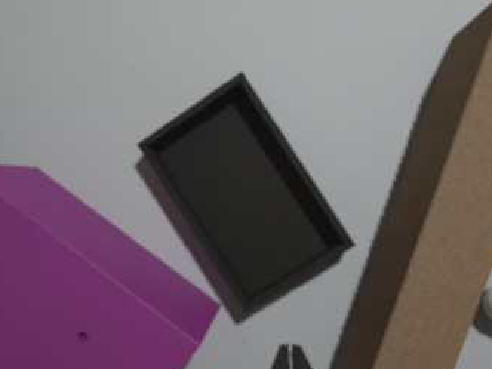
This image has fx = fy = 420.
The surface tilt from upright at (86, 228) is 0°.
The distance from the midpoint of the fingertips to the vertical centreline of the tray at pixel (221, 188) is 5.8cm.
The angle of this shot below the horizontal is 84°.
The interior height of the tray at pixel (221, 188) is 1.6cm.
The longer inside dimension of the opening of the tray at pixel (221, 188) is 10.5cm.
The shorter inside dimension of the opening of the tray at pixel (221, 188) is 6.3cm.
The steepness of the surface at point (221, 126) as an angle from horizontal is 0°.
